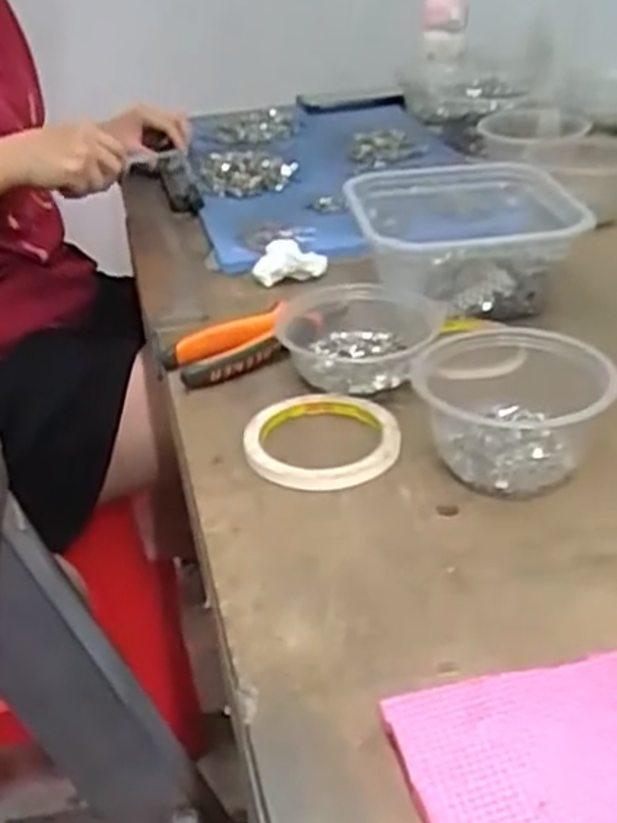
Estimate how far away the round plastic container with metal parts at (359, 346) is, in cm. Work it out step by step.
Edges: (274, 331), (439, 331)
Physical span ~ 12.0 cm
Span in the image = 439 - 274 = 165 px
Focal length ~ 940 px
Depth = focal length * physical span / span in the image = 940 * 12.0 / 165 = 68.4 cm
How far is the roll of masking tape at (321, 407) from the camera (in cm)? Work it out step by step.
Edges: (242, 442), (401, 442)
Physical span ~ 10.2 cm
Span in the image = 401 - 242 = 159 px
Depth = focal length * physical span / span in the image = 940 * 10.2 / 159 = 60.3 cm
